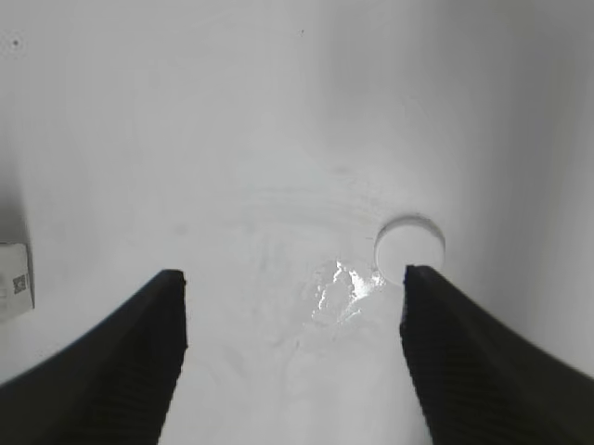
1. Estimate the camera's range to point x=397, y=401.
About 292mm from the camera.
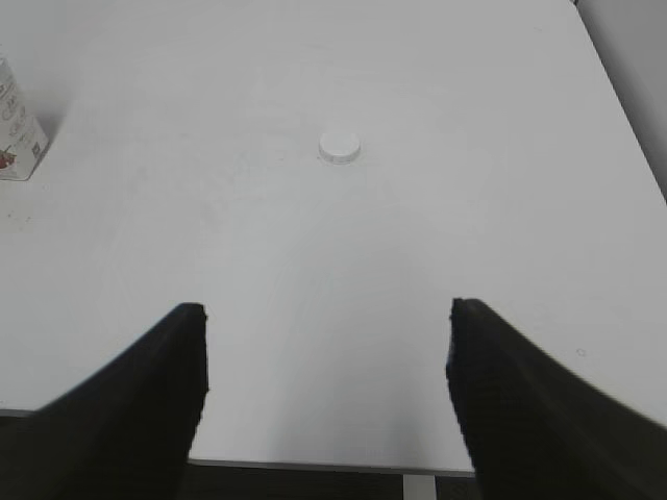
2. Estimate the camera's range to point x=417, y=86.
About 508mm from the camera.
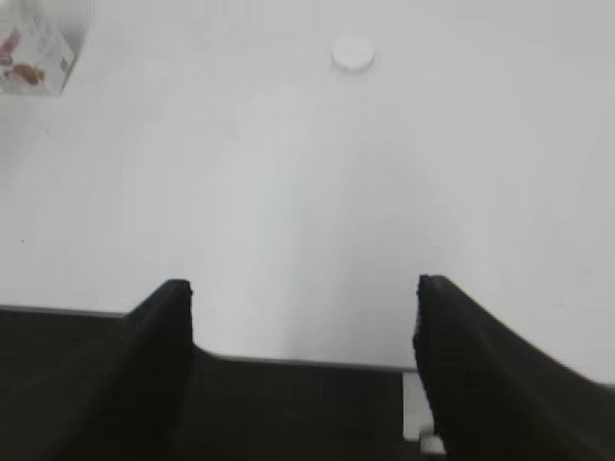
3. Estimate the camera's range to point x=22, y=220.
About 353mm from the camera.
